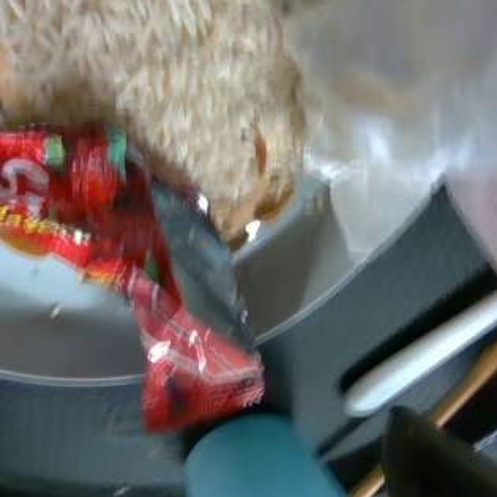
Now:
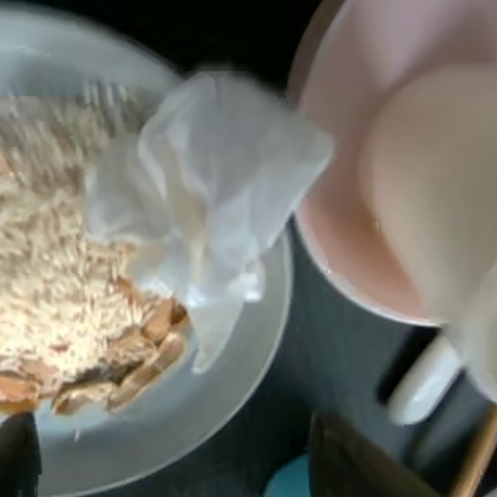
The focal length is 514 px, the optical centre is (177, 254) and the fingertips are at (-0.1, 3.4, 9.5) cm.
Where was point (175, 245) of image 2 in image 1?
[416, 101]
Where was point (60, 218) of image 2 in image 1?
[248, 21]
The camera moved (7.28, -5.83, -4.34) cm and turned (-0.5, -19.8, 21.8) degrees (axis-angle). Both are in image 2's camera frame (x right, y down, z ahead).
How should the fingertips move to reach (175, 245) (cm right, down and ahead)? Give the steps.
In image 1: (416, 101)
Lens distortion: small
Corrected for the turn = (416, 101) rotated by (0.5, 19.8, -21.8) degrees = (577, -77)
Parallax in x = 577 − 175 = 402 px
Pixels from centre = 577 − 177 = 400 px
Depth = (focal length × move right − pixels from centre × move ahead) / parallax = (514 × 7.28 − 400 × (-4.34)) / 402 = (3741.92 − (-1736)) / 402 = 5477.92 / 402 = 13.6 cm
Right of the camera = (x − centre x) × depth / focal length = (175 − 177) × 13.6 / 514 = -0.1 cm
Down from the camera = (y − centre y) × depth / focal length = (245 − 254) × 13.6 / 514 = -0.2 cm
Offset = (right, down, depth) − fingertips = (-0.1, -0.2, 13.6) − (-0.1, 3.4, 9.5) = (0.0, -3.6, 4.1) cm
Between the fingers? no
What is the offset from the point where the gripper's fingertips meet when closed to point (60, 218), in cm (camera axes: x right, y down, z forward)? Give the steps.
In image 1: (248, 21)
Lens distortion: small
Corrected for the turn = (248, 21) rotated by (0.5, 19.8, -21.8) degrees = (335, -50)
Parallax in x = 335 − 60 = 275 px
Pixels from centre = 335 − 177 = 158 px
Depth = (focal length × move right − pixels from centre × move ahead) / parallax = (514 × 7.28 − 158 × (-4.34)) / 275 = (3741.92 − (-685.72)) / 275 = 4427.64 / 275 = 16.1 cm
Right of the camera = (x − centre x) × depth / focal length = (60 − 177) × 16.1 / 514 = -3.7 cm
Down from the camera = (y − centre y) × depth / focal length = (218 − 254) × 16.1 / 514 = -1.1 cm
Offset = (right, down, depth) − fingertips = (-3.7, -1.1, 16.1) − (-0.1, 3.4, 9.5) = (-3.6, -4.5, 6.6) cm
Between the fingers? no
